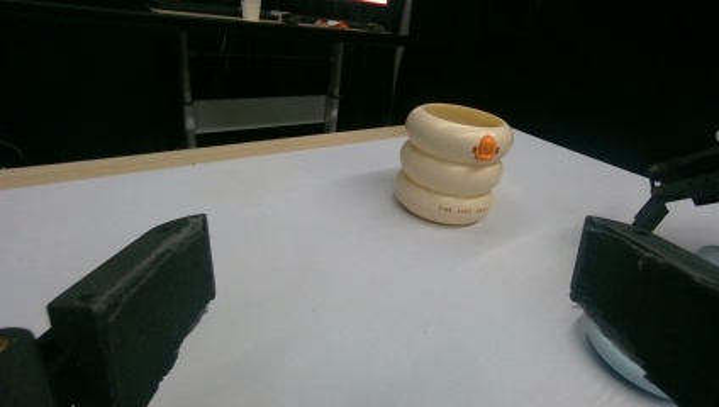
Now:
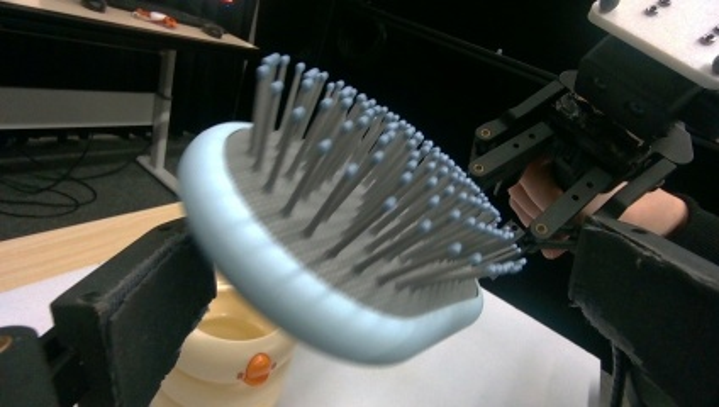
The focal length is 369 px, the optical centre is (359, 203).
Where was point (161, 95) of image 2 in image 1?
[331, 95]
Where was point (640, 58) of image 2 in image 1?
out of view
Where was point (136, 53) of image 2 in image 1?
[312, 62]
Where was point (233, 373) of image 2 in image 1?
[469, 148]
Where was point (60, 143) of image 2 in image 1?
hidden
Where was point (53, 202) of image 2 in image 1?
hidden
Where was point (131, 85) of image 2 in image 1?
[308, 90]
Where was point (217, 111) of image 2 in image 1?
[372, 110]
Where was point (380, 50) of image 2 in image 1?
[534, 16]
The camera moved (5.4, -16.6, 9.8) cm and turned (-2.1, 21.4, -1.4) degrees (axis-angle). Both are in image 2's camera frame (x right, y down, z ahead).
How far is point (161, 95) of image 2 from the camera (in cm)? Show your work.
Match in image 1: (331, 95)
Lens distortion: small
Without the rotation = (331, 95) rotated by (2.1, -21.4, 1.4) degrees = (183, 65)
Parallax in y = 65 − 95 = -30 px
Pixels from centre = 65 − 203 = -138 px
Depth = (focal length × move down − pixels from centre × move ahead) / parallax = (369 × (-16.6) − (-138) × 9.8) / (-30) = (-6125.4 − (-1352.4)) / (-30) = -4773 / (-30) = 159.1 cm
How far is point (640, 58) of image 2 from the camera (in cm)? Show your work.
Match in image 1: out of view, so can't triangulate
Estimated depth ≈ 14.0 cm
